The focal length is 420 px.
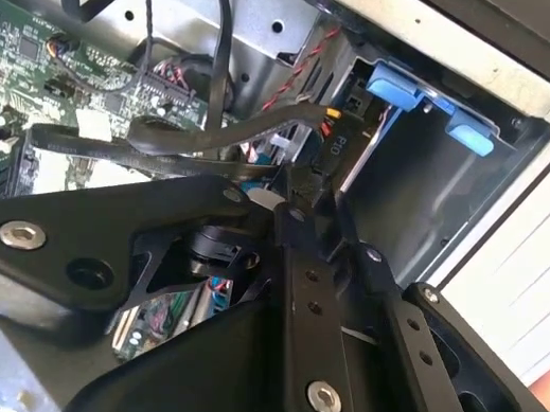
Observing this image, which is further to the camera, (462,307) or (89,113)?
(462,307)

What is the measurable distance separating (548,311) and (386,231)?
0.875ft

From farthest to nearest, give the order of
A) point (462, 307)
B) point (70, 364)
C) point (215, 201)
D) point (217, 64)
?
point (462, 307), point (217, 64), point (215, 201), point (70, 364)

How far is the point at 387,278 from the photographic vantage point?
0.110 meters

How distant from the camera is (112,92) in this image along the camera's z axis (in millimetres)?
286

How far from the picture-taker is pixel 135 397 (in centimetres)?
6.0

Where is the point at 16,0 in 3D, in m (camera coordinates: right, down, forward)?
(-0.161, -0.129, 0.271)

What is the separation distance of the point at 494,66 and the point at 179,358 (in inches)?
4.51

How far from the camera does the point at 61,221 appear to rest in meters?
0.077

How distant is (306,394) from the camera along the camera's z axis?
6.3 centimetres

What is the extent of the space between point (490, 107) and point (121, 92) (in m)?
0.232

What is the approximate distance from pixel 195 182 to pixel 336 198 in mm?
54

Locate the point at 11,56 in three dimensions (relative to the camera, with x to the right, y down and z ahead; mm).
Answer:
(-171, -97, 280)

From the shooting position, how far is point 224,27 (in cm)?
18.3

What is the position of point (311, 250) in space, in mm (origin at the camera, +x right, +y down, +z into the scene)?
(9, 11, 100)

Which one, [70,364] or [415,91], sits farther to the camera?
[415,91]

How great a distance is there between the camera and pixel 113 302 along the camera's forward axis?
2.66 inches

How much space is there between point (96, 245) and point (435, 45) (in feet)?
0.336

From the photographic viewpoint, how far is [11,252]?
0.066 meters

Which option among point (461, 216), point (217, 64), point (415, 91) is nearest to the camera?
point (415, 91)

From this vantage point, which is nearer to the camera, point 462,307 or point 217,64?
point 217,64

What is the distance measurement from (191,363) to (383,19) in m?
0.101

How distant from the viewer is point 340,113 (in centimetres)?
14.2
